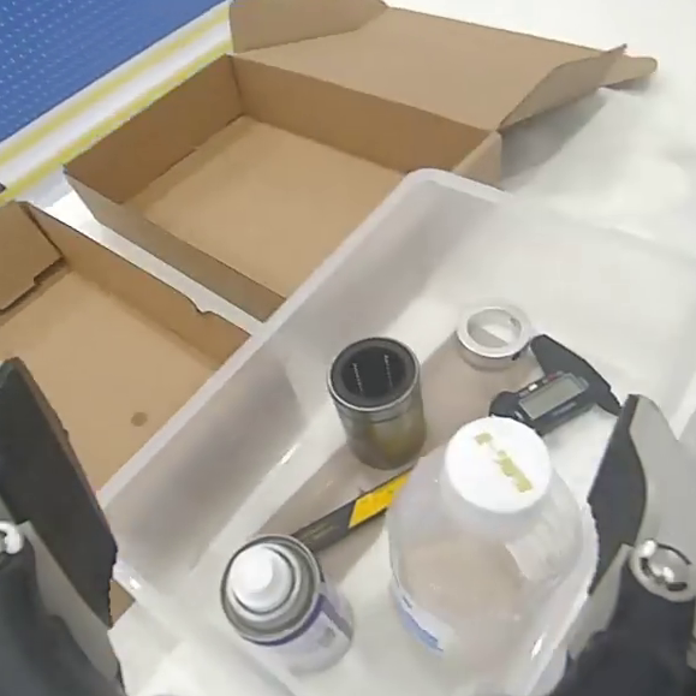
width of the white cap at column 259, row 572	2.5 cm
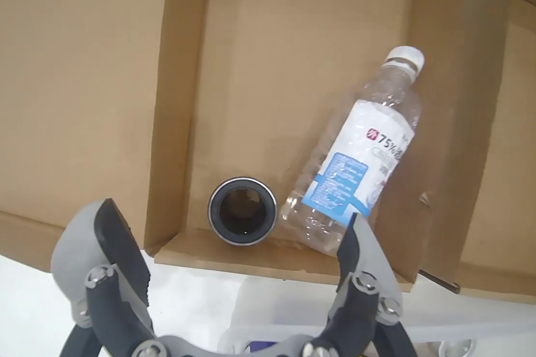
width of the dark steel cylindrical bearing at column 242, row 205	5.0 cm
